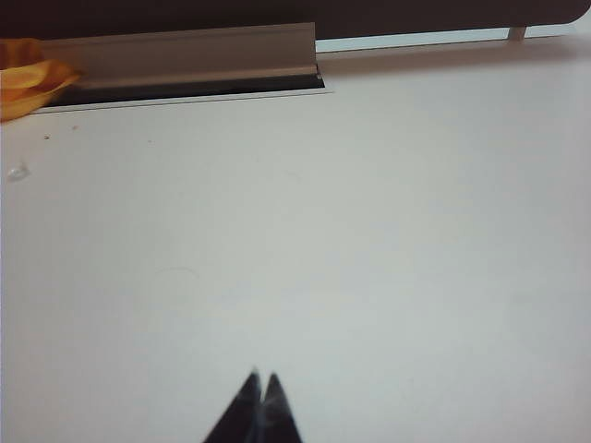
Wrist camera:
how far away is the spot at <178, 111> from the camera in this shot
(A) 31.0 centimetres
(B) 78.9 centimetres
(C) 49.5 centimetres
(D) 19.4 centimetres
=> C
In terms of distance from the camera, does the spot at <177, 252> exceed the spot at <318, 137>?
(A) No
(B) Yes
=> A
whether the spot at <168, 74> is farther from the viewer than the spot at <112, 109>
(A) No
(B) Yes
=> B
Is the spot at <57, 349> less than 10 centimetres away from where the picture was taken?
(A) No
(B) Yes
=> A
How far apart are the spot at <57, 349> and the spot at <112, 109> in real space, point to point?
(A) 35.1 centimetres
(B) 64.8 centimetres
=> A
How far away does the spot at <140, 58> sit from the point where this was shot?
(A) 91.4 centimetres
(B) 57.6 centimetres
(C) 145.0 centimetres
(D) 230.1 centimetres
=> B
